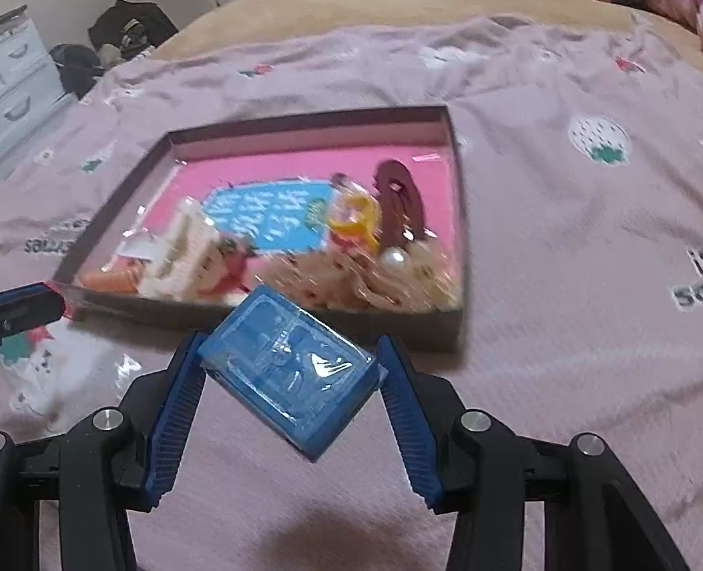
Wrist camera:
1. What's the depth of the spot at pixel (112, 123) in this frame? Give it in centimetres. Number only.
53.1
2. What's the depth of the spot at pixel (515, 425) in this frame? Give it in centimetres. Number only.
18.7
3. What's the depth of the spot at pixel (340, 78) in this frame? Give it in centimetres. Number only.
46.2
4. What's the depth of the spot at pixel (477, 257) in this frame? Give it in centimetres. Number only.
26.5
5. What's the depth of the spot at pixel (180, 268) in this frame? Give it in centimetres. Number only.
24.4
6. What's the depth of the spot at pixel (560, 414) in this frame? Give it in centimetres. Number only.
18.4
